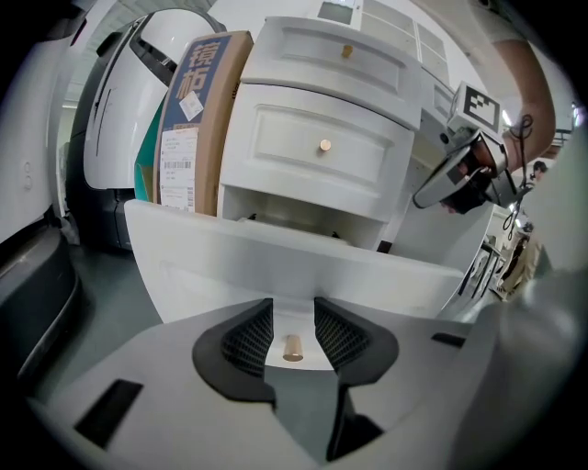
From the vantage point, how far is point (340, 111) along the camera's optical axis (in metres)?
0.206

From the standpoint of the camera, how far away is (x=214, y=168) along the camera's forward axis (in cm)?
25.5

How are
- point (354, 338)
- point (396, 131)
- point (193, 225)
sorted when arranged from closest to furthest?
point (354, 338), point (193, 225), point (396, 131)

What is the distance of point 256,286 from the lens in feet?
0.339

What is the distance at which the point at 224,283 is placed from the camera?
103 millimetres

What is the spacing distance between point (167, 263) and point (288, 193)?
8.94 inches

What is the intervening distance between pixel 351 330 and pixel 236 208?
377 millimetres

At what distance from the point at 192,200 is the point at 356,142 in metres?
0.358

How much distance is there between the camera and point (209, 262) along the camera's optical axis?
0.099m

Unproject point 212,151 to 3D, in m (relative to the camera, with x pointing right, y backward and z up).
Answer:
(-0.161, -0.232, 0.167)

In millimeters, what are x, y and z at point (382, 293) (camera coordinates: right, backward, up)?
(80, -106, -52)

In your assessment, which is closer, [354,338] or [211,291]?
[354,338]

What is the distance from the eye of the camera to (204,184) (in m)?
0.248

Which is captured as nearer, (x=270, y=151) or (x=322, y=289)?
(x=322, y=289)

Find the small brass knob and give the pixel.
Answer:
(292,347)

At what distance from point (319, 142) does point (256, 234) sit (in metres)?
0.234

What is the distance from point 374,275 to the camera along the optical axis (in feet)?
0.334

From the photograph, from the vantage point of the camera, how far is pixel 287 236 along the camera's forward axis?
9.8cm
